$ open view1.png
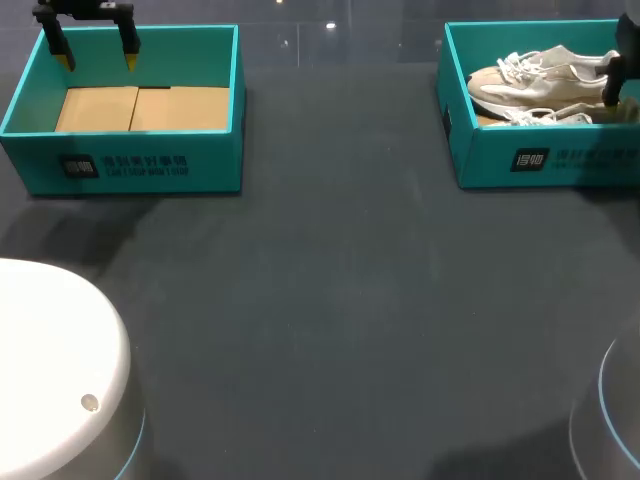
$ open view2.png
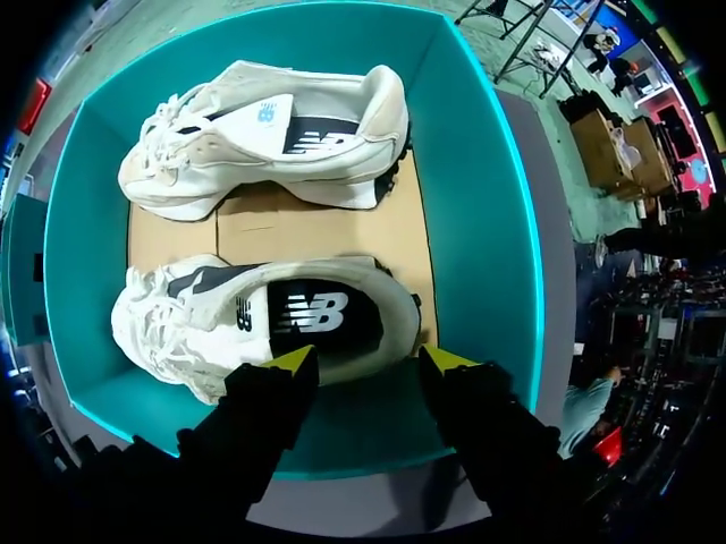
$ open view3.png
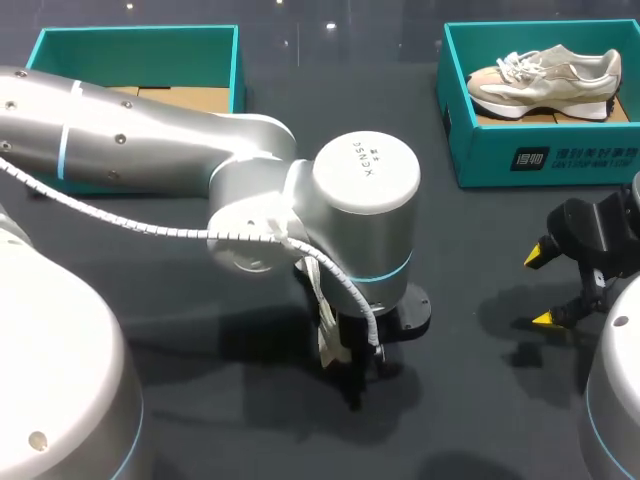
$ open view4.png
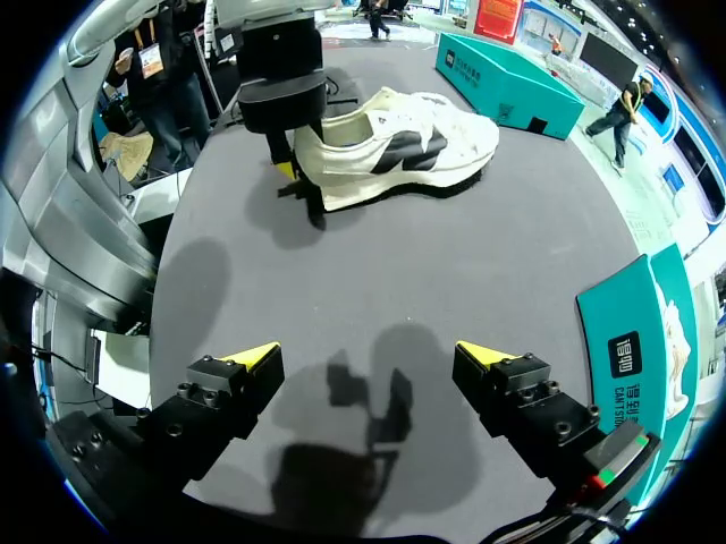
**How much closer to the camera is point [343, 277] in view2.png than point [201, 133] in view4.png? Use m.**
0.851 metres

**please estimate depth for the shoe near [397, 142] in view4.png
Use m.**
0.252 metres

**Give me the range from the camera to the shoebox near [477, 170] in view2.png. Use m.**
0.140 metres

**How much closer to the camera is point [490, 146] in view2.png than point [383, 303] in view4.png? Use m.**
0.135 metres

